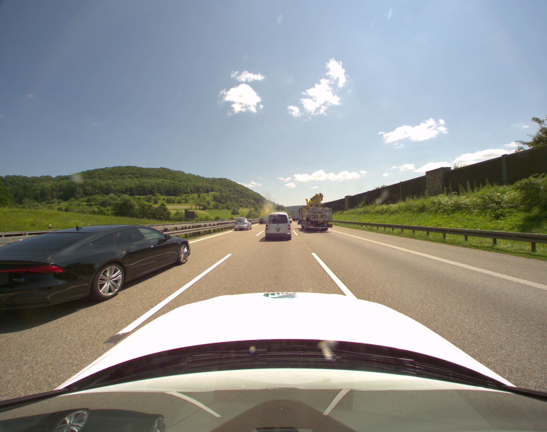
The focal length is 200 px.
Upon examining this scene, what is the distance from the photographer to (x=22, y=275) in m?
2.83

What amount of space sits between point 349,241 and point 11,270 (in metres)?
12.2

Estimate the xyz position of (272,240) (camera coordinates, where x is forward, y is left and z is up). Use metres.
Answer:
(13.25, 0.30, -1.64)

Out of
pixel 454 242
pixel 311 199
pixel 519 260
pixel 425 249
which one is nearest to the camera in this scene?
pixel 519 260

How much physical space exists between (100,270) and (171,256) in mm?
3676

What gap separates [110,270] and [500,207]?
62.1ft

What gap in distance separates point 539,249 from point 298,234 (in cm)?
1262

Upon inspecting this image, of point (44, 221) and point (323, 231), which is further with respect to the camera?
point (44, 221)

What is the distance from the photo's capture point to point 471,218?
44.2 ft

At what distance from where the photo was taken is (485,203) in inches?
529

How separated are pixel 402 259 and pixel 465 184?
17.2 meters

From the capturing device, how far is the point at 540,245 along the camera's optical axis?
7508mm

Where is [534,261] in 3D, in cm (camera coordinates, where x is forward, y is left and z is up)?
(625, -786, -140)

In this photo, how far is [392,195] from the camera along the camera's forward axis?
96.2 ft

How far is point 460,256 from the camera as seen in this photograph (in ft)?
23.2

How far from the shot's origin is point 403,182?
26717mm

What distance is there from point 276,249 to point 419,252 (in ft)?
19.3

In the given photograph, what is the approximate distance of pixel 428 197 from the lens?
20.6m

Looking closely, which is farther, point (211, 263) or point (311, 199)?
point (311, 199)

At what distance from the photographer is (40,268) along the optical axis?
293 cm

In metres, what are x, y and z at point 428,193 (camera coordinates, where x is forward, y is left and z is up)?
(20.65, -15.24, 2.17)

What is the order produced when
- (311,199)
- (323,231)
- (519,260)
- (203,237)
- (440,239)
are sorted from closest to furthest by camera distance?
(519,260) < (440,239) < (203,237) < (323,231) < (311,199)

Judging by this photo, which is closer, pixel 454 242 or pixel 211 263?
pixel 211 263
